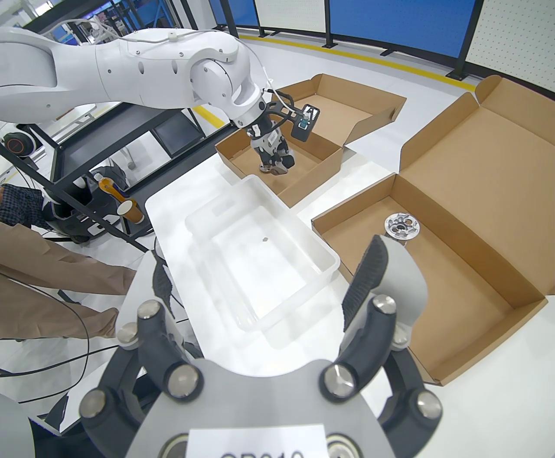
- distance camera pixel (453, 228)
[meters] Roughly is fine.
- 0.36 m
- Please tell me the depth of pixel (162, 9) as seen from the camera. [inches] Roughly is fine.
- 109 in
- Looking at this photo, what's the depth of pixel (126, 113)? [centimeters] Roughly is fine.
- 75 cm
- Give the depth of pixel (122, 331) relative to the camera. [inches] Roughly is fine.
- 3 in
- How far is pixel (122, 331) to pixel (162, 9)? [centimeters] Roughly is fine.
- 451 cm
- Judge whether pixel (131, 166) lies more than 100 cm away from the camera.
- yes
